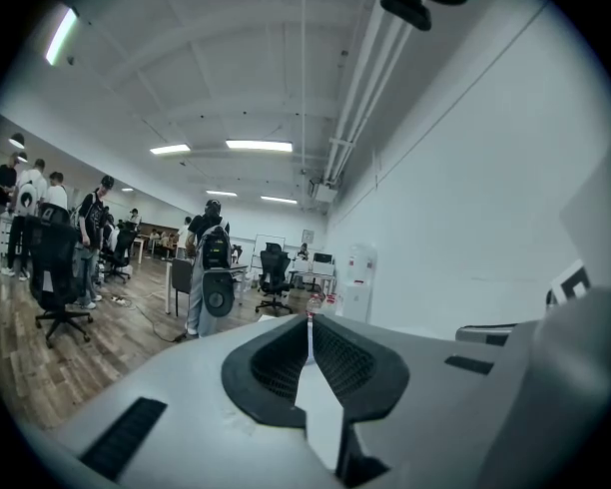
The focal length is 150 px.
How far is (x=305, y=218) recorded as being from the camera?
17.797 feet

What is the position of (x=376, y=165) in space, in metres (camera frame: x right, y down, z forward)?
(0.979, -1.093, 1.812)

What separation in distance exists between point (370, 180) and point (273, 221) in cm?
399.6

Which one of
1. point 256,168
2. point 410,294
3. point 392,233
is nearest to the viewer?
point 410,294

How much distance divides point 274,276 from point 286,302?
3.291 feet

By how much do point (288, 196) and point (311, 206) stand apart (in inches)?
36.55

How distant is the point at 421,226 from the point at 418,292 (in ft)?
1.591

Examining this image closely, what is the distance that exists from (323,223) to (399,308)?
4578 millimetres

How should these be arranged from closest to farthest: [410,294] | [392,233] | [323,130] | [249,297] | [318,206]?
1. [410,294]
2. [392,233]
3. [323,130]
4. [249,297]
5. [318,206]

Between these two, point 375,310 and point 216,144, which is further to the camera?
point 216,144

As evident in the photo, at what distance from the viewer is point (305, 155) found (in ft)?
10.733

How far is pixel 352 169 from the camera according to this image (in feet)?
10.044

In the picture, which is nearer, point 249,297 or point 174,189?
point 249,297

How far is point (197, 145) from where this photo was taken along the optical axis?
10.317ft

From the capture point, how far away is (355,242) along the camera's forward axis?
2.380m

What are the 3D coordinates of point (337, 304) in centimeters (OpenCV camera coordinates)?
(40.3, 75.7, 178.7)

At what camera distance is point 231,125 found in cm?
256.9

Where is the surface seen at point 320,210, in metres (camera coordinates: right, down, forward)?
(0.564, -1.259, 5.387)

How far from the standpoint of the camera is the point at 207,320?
1392 millimetres

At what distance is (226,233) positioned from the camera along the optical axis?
1.390 m

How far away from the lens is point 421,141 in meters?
0.910

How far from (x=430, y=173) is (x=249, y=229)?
213.20 inches
